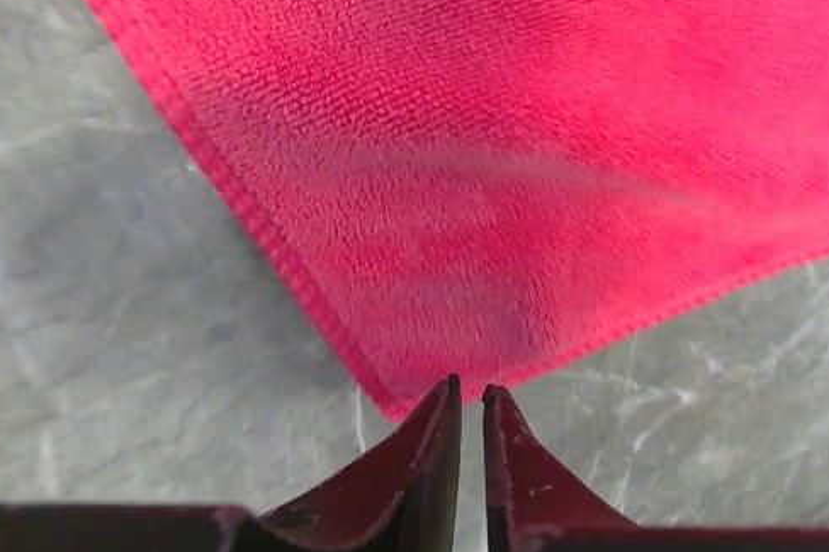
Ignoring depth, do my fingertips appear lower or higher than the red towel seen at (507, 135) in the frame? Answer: lower
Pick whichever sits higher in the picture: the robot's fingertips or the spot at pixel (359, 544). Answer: the robot's fingertips
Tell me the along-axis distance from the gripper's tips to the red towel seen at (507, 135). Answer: 1.0 inches
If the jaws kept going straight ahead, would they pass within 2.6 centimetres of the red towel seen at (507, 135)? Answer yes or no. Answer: no
